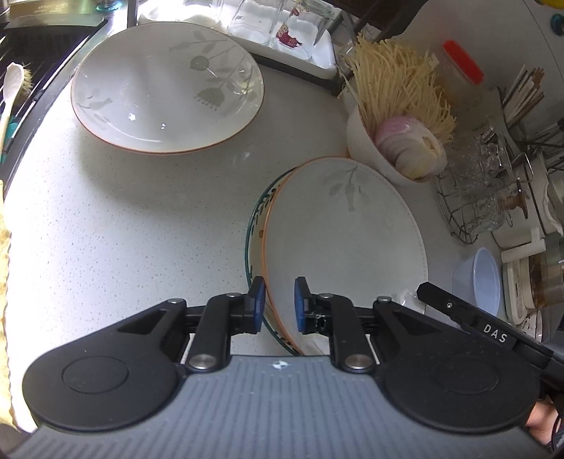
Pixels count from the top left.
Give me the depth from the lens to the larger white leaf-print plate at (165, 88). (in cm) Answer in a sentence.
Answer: I'd say 22.3cm.
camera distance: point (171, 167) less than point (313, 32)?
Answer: Yep
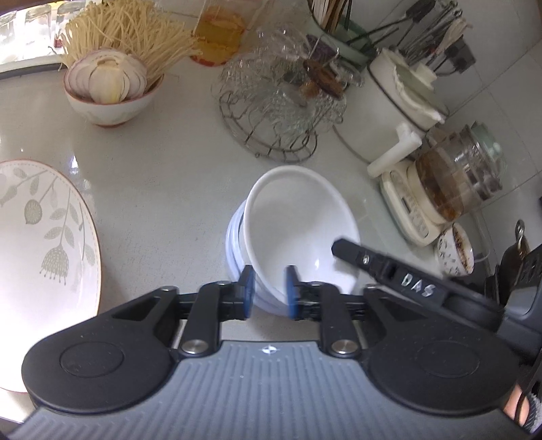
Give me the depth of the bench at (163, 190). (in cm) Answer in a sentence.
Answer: I'd say 24.9cm.
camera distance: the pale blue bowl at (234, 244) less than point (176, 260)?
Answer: Yep
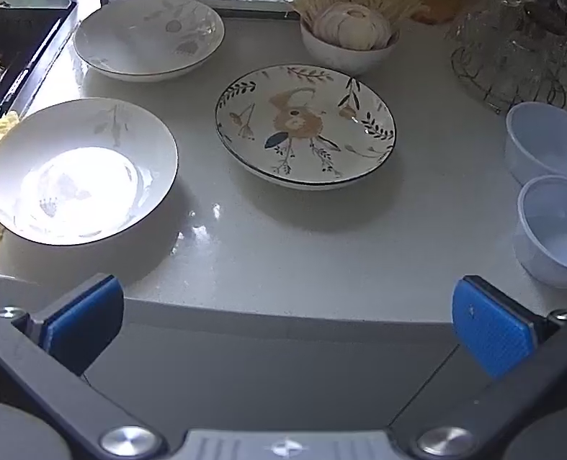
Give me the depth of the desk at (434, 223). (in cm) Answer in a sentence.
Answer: I'd say 50.3cm.
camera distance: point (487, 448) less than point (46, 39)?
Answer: Yep
